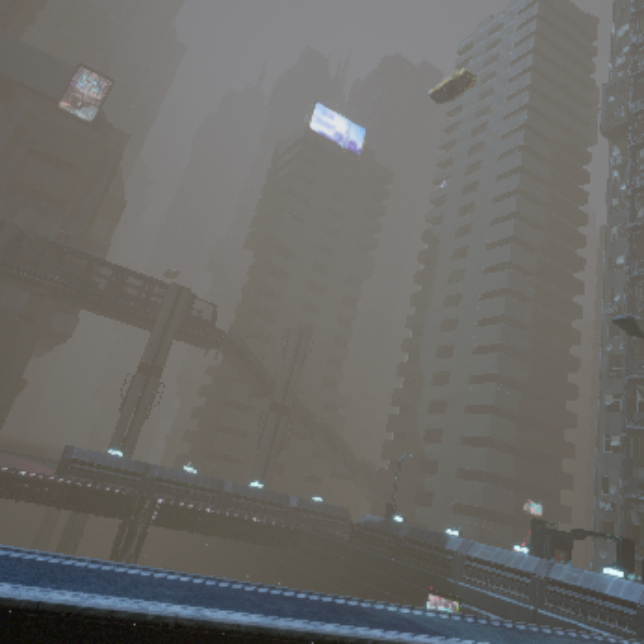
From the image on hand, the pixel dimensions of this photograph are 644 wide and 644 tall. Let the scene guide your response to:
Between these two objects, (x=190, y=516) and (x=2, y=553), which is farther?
(x=190, y=516)

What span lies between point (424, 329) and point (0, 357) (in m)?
45.5

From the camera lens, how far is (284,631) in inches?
538

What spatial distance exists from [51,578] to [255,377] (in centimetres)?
5374

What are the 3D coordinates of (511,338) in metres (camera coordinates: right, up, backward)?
(19.38, -1.27, -60.10)

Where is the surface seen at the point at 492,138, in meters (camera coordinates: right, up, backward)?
(21.69, 23.40, -70.59)

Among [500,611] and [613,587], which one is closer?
[613,587]

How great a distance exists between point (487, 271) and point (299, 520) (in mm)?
31736

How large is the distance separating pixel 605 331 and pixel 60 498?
4296 cm

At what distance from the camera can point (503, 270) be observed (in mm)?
62613

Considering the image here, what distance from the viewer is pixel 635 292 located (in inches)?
1858

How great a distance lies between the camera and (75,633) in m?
12.5

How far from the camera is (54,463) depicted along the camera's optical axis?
205ft

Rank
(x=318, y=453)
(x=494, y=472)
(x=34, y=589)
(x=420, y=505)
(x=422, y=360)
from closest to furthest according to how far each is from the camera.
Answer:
(x=34, y=589) < (x=494, y=472) < (x=420, y=505) < (x=422, y=360) < (x=318, y=453)

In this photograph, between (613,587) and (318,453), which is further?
(318,453)

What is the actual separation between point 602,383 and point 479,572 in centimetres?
2037

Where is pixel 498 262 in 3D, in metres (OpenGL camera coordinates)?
(19.31, 6.78, -63.00)

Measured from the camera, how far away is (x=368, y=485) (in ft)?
240

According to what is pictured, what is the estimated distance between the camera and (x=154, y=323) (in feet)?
197

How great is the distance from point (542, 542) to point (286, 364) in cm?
3531

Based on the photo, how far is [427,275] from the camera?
243ft

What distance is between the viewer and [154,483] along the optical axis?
156ft

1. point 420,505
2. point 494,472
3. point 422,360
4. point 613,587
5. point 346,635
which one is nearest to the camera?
point 346,635
